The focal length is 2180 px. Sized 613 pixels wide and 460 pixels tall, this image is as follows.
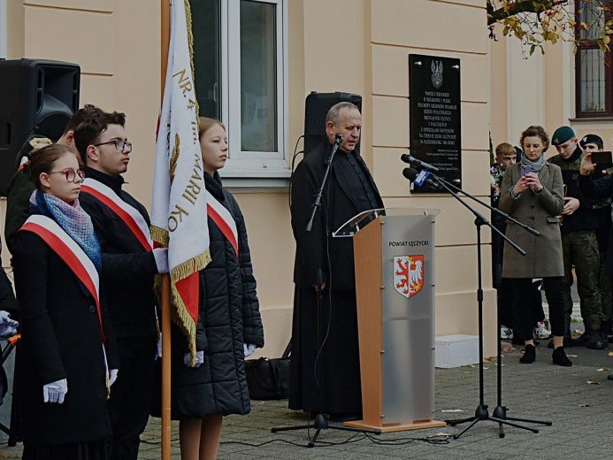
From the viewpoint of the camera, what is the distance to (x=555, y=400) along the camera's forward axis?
15.6 m

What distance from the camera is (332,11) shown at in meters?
17.9

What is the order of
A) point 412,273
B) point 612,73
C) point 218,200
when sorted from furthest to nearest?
1. point 612,73
2. point 412,273
3. point 218,200

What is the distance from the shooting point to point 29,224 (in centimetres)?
877

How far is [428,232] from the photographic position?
538 inches

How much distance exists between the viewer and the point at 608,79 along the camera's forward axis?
4546 cm

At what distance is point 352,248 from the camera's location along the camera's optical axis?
46.1 feet

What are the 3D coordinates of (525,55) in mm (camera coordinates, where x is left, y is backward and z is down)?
(-4491, -44720, -3577)

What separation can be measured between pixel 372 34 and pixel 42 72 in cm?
600

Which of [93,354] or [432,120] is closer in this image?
[93,354]

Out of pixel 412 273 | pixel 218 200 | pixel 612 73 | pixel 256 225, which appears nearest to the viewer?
pixel 218 200

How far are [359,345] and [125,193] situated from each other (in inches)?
162

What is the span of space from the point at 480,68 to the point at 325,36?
2624mm

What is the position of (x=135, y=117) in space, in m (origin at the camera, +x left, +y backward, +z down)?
(1.22, -15.54, -0.81)

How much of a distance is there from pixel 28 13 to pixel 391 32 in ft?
16.5

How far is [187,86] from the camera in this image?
31.3 ft

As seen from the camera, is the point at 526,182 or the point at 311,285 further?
the point at 526,182

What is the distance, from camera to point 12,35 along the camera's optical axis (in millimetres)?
14400

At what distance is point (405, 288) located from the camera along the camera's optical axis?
13.4 metres

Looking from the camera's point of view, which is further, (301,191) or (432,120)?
(432,120)

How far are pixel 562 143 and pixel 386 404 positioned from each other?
7.71 meters

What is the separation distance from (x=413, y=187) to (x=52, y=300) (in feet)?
33.2

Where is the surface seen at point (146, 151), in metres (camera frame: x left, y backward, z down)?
(1.15, -15.57, -0.56)
